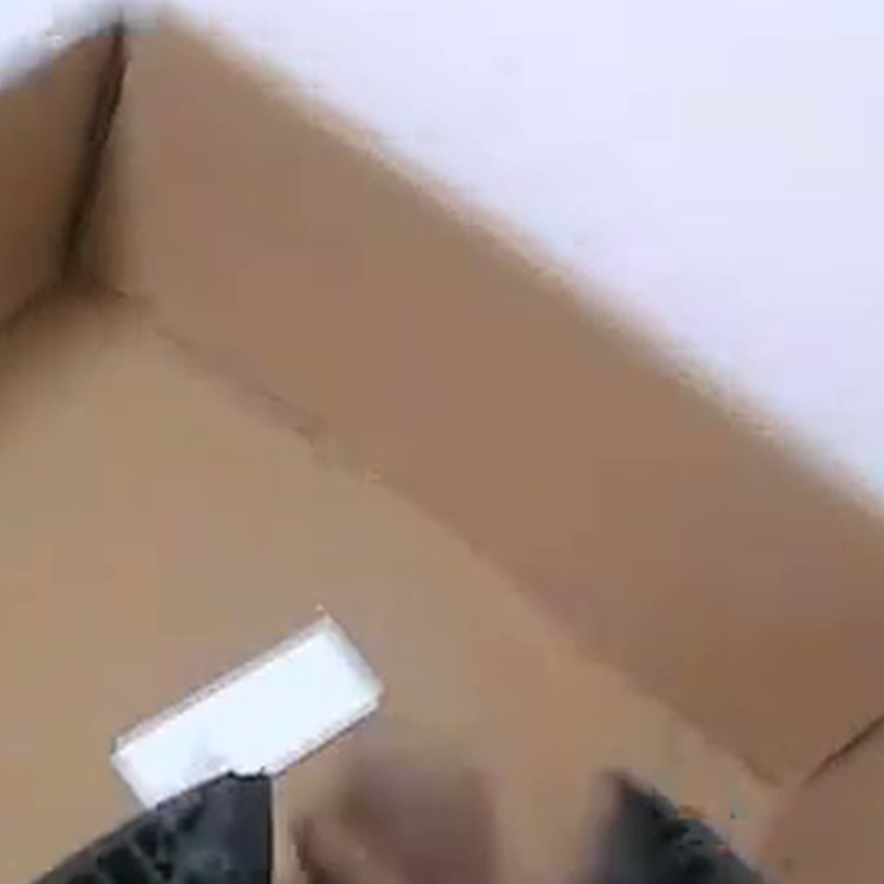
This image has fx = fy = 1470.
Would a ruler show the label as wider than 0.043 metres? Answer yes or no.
No

